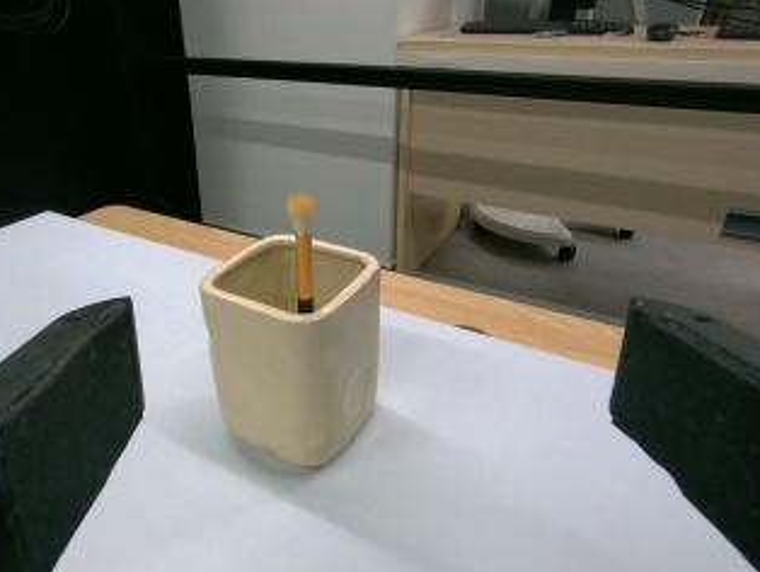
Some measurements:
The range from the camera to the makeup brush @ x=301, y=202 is 21.6 cm.
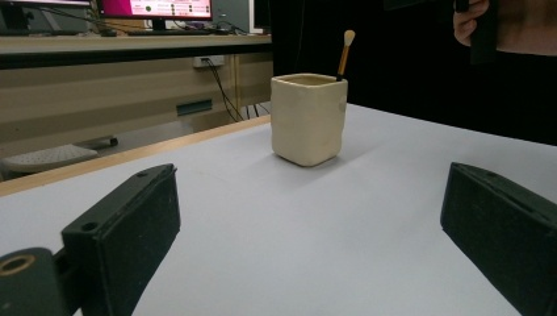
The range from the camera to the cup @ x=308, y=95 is 33.2 cm.
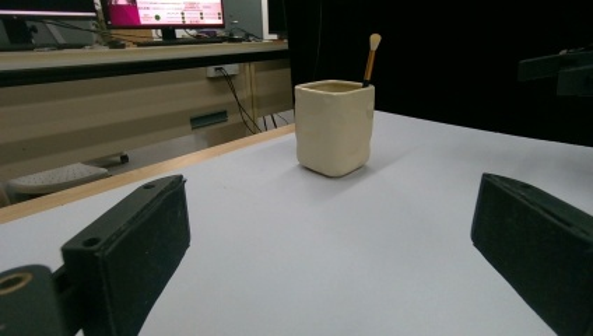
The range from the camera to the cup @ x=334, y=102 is 34.0 cm.
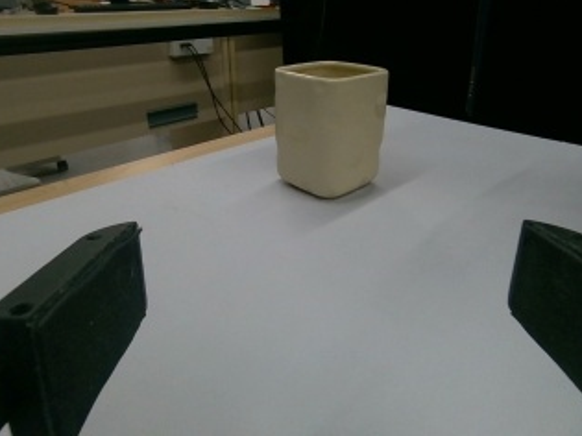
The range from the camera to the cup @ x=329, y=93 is 31.6 cm.
